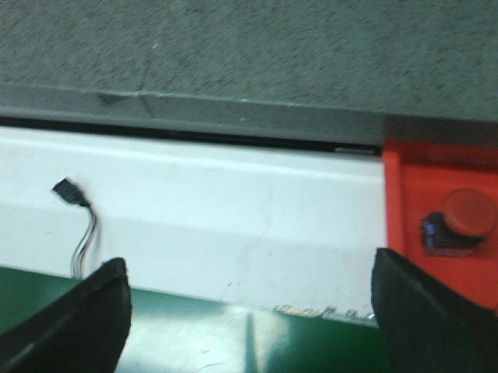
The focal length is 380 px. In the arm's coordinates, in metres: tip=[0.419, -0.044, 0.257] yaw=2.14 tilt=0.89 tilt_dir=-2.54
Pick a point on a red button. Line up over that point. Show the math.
Red button: pixel (471, 211)
Where the gripper would land: (267, 348)
Offset right in the picture ≈ 0.151 m
Offset up in the picture ≈ 0.086 m
Picture right, in the arm's axes = (cos(yaw), sin(yaw)) = (cos(2.14), sin(2.14)) = (-0.539, 0.842)
Picture up, in the arm's axes = (-sin(yaw), cos(yaw)) = (-0.842, -0.539)
Move = offset right × picture right + offset up × picture up = 0.151 × (-0.539, 0.842) + 0.086 × (-0.842, -0.539) = (-0.154, 0.081) m
New position = tip + move = (0.419, -0.044) + (-0.154, 0.081) = (0.265, 0.037) m
Distance to move = √((-0.154)² + 0.081²) = 0.174 m
Lined up to begin with (within 0.02 m)? 0.174 ≥ 0.02, so no
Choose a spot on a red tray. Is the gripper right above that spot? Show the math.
Red tray: pixel (422, 171)
Where the gripper would land: (267, 348)
Offset right in the picture ≈ 0.158 m
Offset up in the picture ≈ 0.161 m
Picture right, in the arm's axes = (cos(yaw), sin(yaw)) = (cos(2.14), sin(2.14)) = (-0.539, 0.842)
Picture up, in the arm's axes = (-sin(yaw), cos(yaw)) = (-0.842, -0.539)
Move = offset right × picture right + offset up × picture up = 0.158 × (-0.539, 0.842) + 0.161 × (-0.842, -0.539) = (-0.221, 0.046) m
New position = tip + move = (0.419, -0.044) + (-0.221, 0.046) = (0.198, 0.002) m
Distance to move = √((-0.221)² + 0.046²) = 0.226 m
Lined up (within 0.02 m)? 0.226 ≥ 0.02, so no
